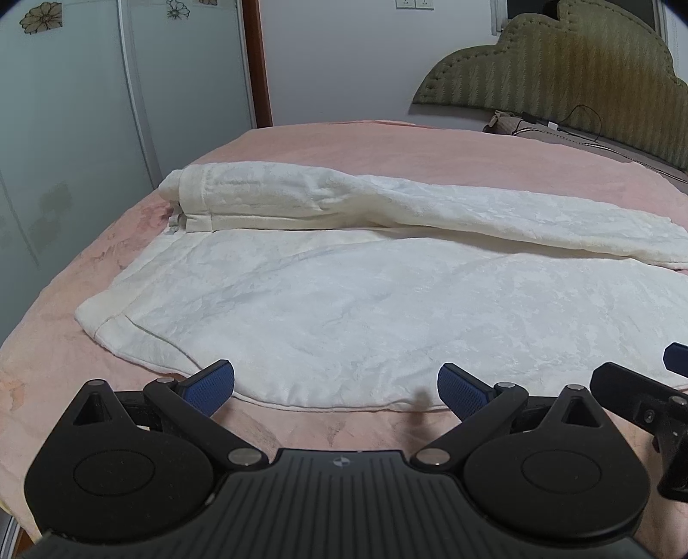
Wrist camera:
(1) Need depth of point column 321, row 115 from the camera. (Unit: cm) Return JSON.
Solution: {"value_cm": 150.0}
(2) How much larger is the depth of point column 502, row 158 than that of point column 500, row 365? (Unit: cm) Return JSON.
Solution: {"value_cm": 36.5}
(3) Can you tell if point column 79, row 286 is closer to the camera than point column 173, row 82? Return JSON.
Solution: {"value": true}
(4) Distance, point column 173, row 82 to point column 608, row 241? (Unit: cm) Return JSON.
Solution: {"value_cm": 126.9}
